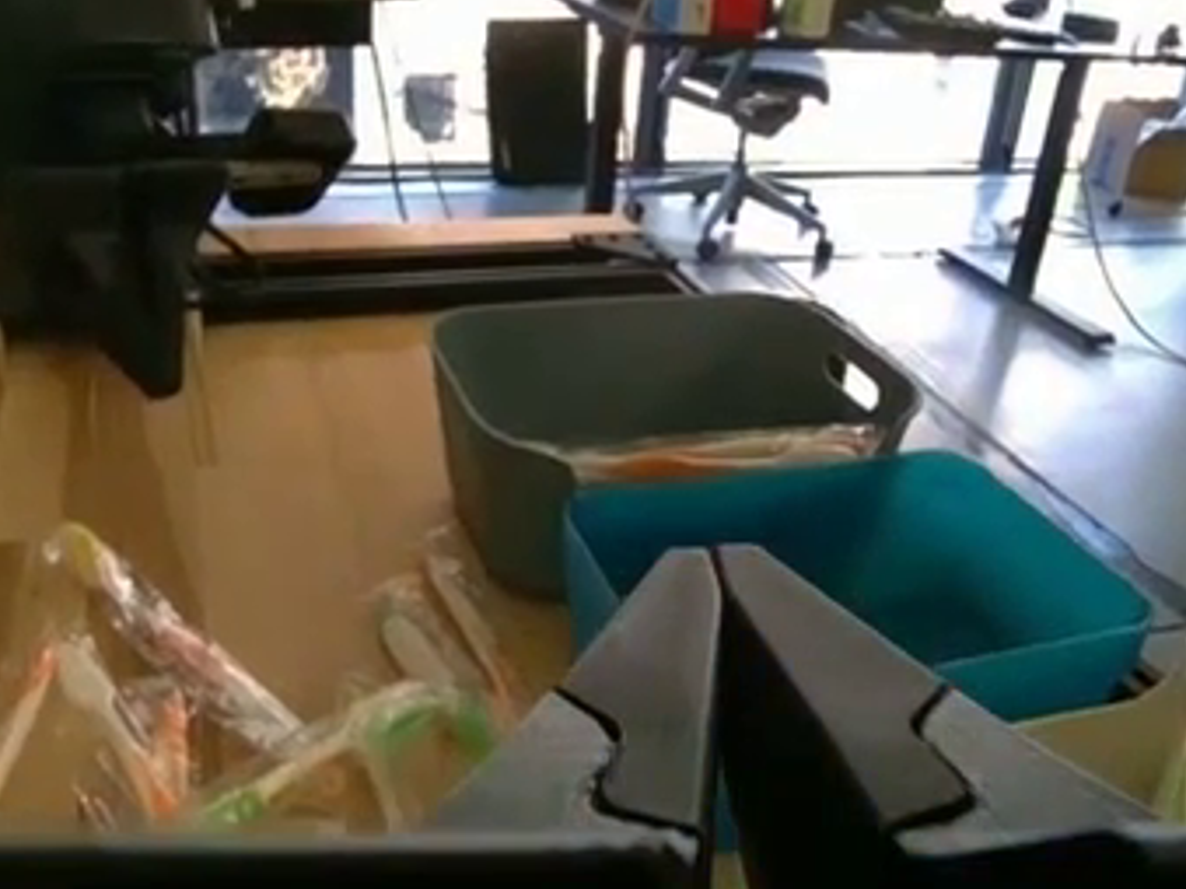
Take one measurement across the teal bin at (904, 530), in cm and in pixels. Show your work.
Physical span ≈ 20.6 cm
Opposite edges: (569, 523), (1147, 613)
Span in pixels = √((1147 - 569)² + (613 - 523)²) = 585 px
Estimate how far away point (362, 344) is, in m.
0.681
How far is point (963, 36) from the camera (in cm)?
253.2
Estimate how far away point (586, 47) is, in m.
3.401
